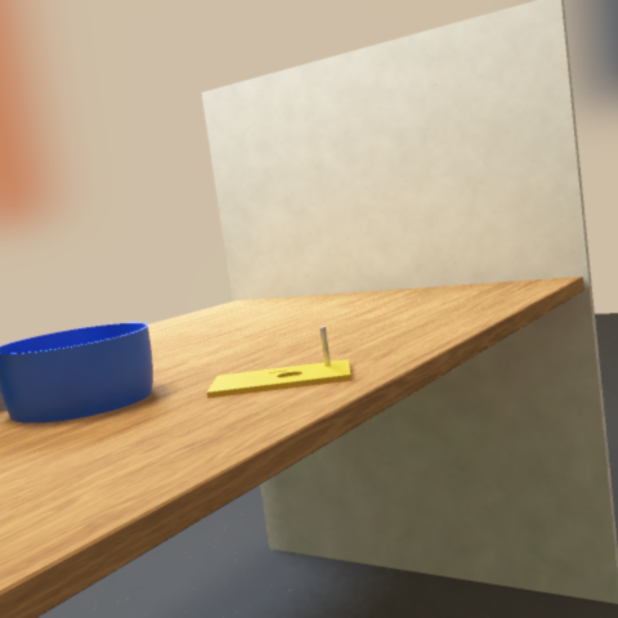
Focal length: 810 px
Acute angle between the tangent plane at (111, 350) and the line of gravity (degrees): 1
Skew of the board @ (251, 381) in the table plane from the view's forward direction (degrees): 88
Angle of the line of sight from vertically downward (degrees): 83
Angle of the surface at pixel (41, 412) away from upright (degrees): 12
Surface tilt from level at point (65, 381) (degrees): 86
